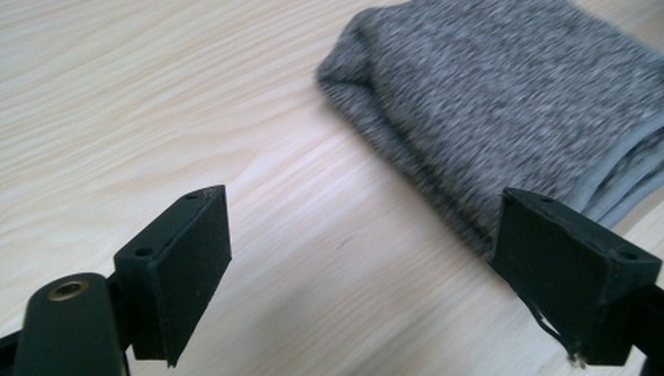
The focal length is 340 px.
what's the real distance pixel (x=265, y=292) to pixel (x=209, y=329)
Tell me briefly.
Roughly 2.3 centimeters in a straight line.

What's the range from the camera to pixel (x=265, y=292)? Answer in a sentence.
The camera is 12.5 centimeters from pixel (x=265, y=292).

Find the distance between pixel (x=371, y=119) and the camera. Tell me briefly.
About 16.1 centimeters from the camera.

